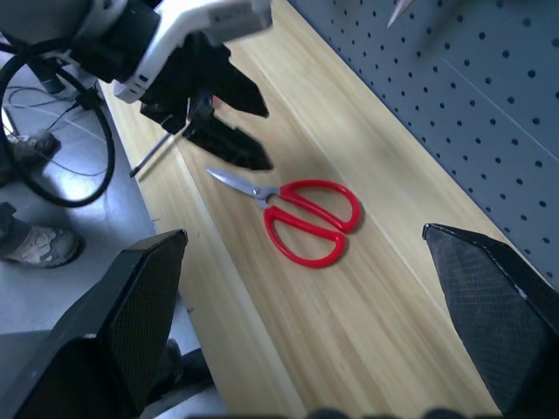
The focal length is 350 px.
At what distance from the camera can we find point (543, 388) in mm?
61

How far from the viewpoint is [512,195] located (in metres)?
0.297

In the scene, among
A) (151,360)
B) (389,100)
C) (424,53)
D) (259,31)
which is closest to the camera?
(151,360)

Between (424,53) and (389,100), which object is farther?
(389,100)

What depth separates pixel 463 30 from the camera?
27.2 cm

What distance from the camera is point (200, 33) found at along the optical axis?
0.210 m

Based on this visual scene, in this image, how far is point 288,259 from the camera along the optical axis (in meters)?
0.313

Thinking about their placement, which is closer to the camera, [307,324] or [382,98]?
[307,324]

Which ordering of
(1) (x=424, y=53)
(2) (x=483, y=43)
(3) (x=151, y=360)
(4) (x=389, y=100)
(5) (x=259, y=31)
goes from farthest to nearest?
(4) (x=389, y=100) → (1) (x=424, y=53) → (2) (x=483, y=43) → (5) (x=259, y=31) → (3) (x=151, y=360)

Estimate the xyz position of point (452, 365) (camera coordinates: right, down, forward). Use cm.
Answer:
(14.2, 12.5, 26.9)

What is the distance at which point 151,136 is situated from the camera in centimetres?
39.3

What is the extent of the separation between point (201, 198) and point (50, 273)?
2.996 feet

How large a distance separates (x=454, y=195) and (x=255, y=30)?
24.8cm

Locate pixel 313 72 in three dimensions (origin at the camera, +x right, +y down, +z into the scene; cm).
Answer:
(4.8, -17.3, 43.3)

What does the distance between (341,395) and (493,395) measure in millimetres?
217

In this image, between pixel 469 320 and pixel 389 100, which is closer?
pixel 469 320

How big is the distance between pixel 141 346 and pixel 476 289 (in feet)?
0.245

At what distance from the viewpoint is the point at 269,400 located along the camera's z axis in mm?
263

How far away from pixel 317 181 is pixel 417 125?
131 millimetres

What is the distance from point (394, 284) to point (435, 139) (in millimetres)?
160

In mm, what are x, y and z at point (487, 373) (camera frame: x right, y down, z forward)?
(47, 36, 74)

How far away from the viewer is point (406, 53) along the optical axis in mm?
340

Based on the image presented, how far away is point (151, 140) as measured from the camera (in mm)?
391
